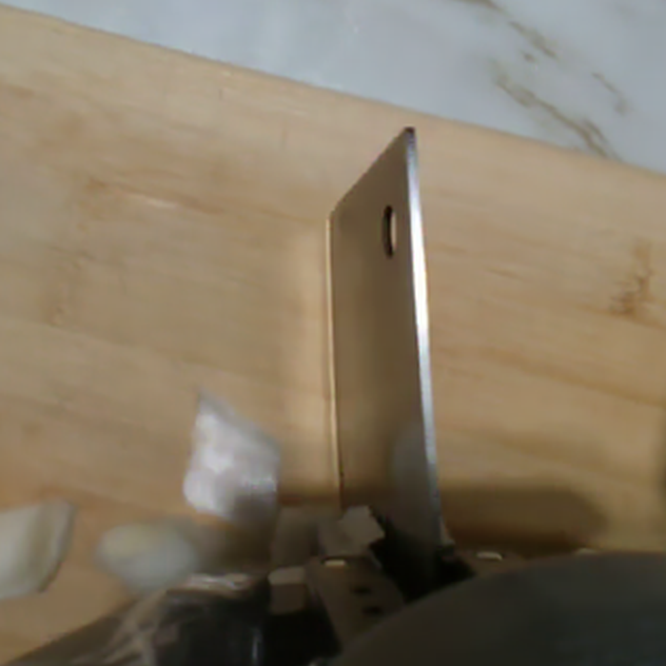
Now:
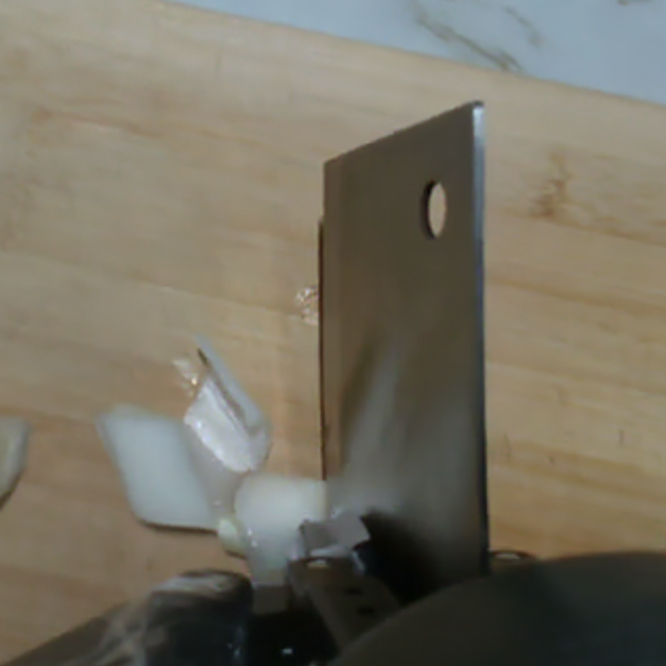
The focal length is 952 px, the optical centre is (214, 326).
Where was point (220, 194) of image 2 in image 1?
[280, 276]
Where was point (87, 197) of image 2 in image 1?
[140, 272]
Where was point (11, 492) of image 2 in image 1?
[55, 574]
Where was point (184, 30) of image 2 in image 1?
[249, 96]
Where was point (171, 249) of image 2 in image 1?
[226, 332]
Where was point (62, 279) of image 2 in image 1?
[111, 358]
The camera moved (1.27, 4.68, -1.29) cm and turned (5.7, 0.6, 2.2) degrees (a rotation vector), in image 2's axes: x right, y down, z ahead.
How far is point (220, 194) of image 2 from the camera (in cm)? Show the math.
Match in image 1: (280, 276)
Lens distortion: small
Without the rotation = (280, 276) rotated by (-5.7, -0.6, -2.2) degrees = (270, 368)
Disparity in y = 368 - 194 = 174 px
Pixels from centre = 368 - 326 = 42 px
Depth = (focal length * move down - pixels from centre * move ahead) / disparity = (952 * 4.68 - 42 * (-1.29)) / 174 = (4455.36 - (-54.18)) / 174 = 4509.54 / 174 = 25.9 cm
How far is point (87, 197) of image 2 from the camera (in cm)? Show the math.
Match in image 1: (140, 272)
Lens distortion: small
Without the rotation = (140, 272) rotated by (-5.7, -0.6, -2.2) degrees = (130, 370)
Disparity in y = 370 - 197 = 173 px
Pixels from centre = 370 - 326 = 44 px
Depth = (focal length * move down - pixels from centre * move ahead) / disparity = (952 * 4.68 - 44 * (-1.29)) / 173 = (4455.36 - (-56.76)) / 173 = 4512.12 / 173 = 26.1 cm
